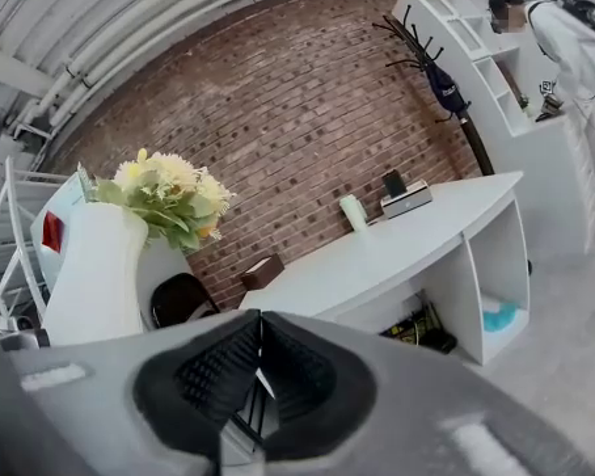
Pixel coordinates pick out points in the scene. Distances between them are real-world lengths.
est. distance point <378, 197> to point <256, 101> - 95.6 centimetres
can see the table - yes
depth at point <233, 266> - 118.0 centimetres
